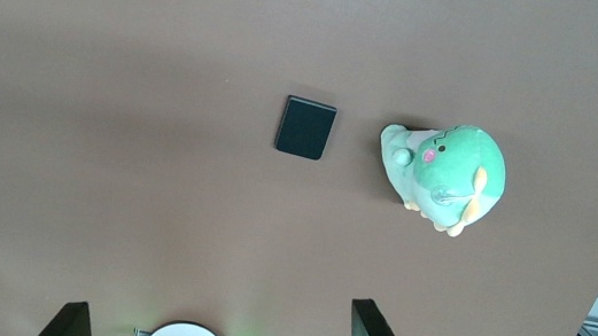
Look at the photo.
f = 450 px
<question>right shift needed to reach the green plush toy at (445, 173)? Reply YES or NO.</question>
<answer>YES.</answer>
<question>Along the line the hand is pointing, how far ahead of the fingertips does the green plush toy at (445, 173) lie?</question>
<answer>34.3 cm.</answer>
